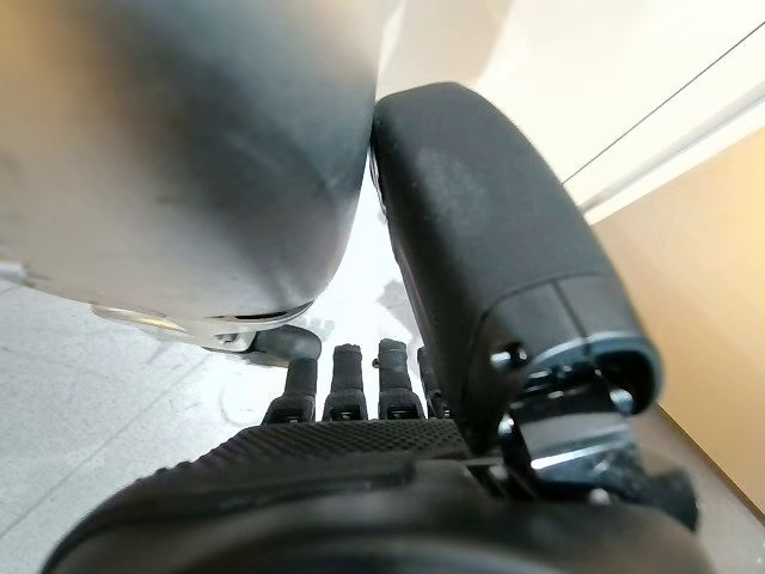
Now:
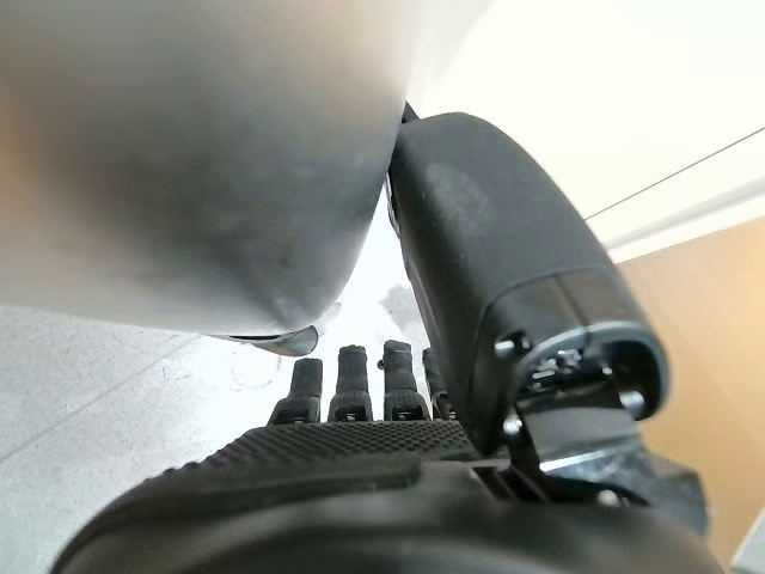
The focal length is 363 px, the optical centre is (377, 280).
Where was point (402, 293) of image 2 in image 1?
[397, 288]
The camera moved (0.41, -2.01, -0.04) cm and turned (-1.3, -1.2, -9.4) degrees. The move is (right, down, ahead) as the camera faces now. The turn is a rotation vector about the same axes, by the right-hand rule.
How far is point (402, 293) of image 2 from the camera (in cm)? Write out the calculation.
Same point in image 1: (397, 288)
Lens distortion: small
Corrected for the turn = (397, 288) rotated by (1.3, 1.2, 9.4) degrees = (404, 284)
Disparity in y = 284 - 293 = -9 px, too small to triangulate
Estimated depth ≈ 70.6 cm
